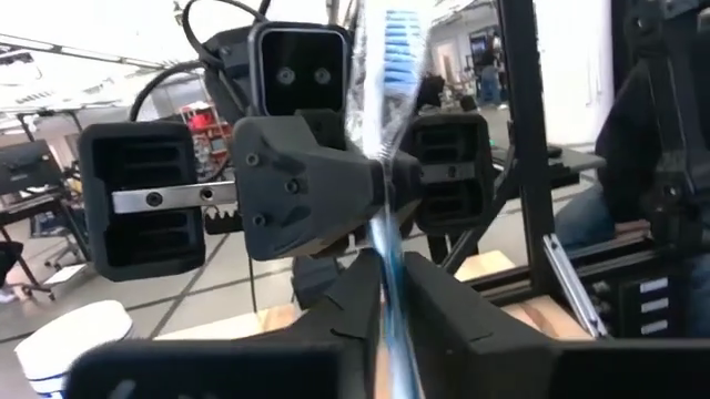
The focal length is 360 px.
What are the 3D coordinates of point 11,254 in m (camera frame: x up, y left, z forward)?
(-0.470, 3.180, 3.262)

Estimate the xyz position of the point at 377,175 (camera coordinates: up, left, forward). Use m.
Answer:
(0.008, -0.005, 0.099)

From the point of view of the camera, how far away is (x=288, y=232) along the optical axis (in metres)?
0.14

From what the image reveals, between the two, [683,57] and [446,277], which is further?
[683,57]

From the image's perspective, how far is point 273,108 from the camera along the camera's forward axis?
0.18 metres

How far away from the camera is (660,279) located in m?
0.59

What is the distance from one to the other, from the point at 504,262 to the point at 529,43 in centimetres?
39.7

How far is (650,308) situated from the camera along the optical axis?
1.964 feet

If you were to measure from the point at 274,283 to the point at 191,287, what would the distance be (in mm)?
836

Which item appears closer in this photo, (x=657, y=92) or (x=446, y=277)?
(x=446, y=277)

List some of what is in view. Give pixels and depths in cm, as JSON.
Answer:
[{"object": "plastic-wrapped toothbrush", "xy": [382, 122], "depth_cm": 10.3}]

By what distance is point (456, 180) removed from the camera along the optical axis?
19.5cm

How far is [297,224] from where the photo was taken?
0.14m

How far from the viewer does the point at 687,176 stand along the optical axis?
21.78 inches

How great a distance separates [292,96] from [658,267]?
0.69 m

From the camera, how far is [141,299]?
2.85m

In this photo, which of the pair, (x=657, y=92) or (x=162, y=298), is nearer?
(x=657, y=92)

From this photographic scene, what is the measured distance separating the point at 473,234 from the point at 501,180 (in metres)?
0.09
